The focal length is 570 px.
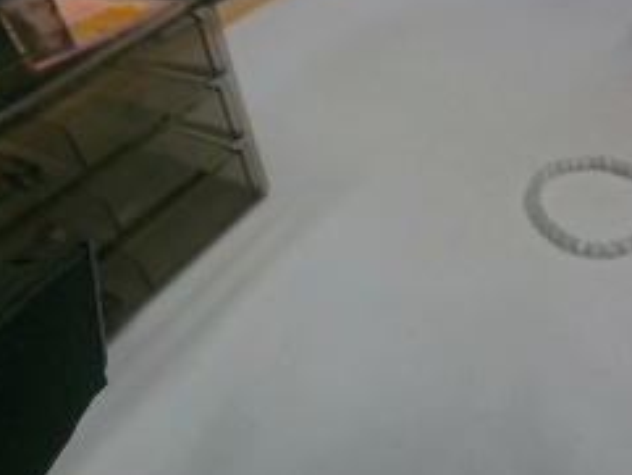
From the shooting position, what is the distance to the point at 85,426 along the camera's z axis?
21.7cm

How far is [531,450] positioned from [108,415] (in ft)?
0.50

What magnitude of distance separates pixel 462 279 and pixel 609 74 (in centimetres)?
18.4

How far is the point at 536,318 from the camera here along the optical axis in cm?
21.7

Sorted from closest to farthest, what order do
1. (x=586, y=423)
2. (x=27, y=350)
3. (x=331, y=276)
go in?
(x=27, y=350) < (x=586, y=423) < (x=331, y=276)

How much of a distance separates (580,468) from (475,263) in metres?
0.09

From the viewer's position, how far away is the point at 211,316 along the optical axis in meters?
0.25

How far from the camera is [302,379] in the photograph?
0.22 metres

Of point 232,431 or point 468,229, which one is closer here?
point 232,431

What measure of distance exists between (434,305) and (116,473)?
134mm

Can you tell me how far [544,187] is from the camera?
27.0 centimetres

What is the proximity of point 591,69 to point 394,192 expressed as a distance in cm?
15.7

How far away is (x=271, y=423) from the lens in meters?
0.20

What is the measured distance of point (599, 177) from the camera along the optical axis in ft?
0.88

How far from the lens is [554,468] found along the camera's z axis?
0.17m

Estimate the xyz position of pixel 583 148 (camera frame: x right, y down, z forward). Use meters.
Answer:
(0.136, -0.045, 0.286)

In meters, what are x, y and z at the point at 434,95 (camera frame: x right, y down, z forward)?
(0.073, -0.087, 0.349)

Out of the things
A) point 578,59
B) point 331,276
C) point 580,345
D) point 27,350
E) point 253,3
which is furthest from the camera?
point 253,3

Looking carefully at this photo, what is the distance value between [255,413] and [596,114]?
0.785ft

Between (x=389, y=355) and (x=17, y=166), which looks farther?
(x=389, y=355)

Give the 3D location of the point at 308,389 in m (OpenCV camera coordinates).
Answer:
(-0.003, 0.057, 0.212)

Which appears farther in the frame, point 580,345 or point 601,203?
point 601,203

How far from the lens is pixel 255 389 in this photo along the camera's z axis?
21.6 centimetres
